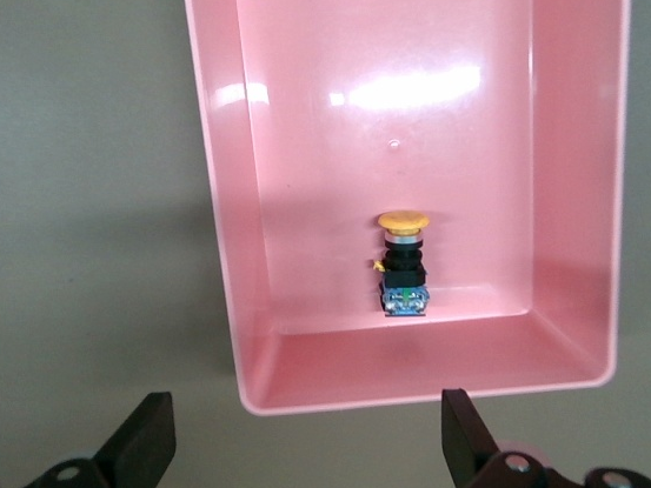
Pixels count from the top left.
I need to know: is point x=617, y=118 over 12 cm from the camera?
A) No
B) Yes
-> B
I need to know: is point x=600, y=85 over 40 cm from the camera?
A) No
B) Yes
-> A
I need to know: is point x=292, y=418 over 50 cm from the camera?
A) No
B) Yes
-> A
